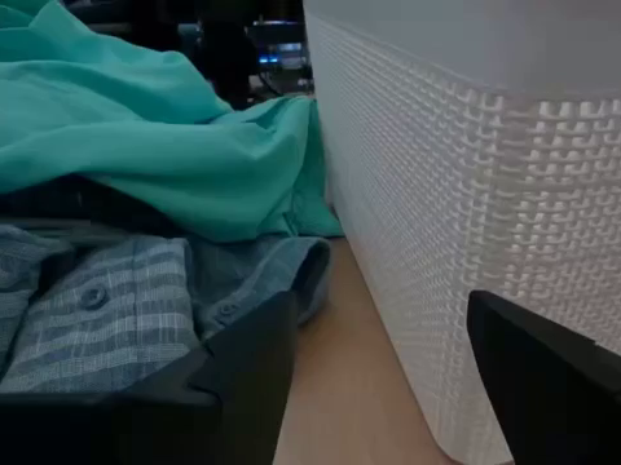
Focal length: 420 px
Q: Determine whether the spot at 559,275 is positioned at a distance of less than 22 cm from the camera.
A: Yes.
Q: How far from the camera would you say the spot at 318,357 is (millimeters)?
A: Roughly 288 mm from the viewpoint.
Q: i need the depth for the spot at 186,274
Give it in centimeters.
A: I'd say 26.3 cm.
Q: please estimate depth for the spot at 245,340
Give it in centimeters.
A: 7.6 cm from the camera.
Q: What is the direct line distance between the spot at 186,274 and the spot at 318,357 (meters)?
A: I get 0.104 m.
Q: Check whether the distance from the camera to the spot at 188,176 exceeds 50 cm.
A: No.
